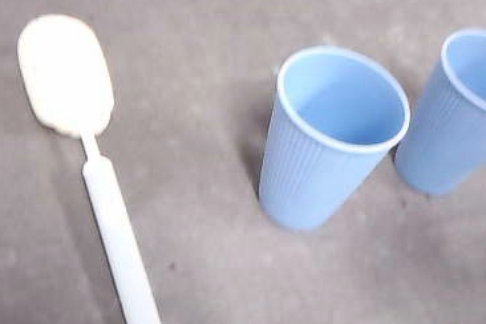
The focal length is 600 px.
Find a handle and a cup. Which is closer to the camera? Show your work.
Handle: at (141, 315), depth ≈ 35.7 cm
Cup: at (341, 113), depth ≈ 42.2 cm
Depths: 35.7 < 42.2
Closer to the camera: handle
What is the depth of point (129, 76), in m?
0.478
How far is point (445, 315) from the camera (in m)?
0.430
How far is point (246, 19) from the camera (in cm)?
55.5
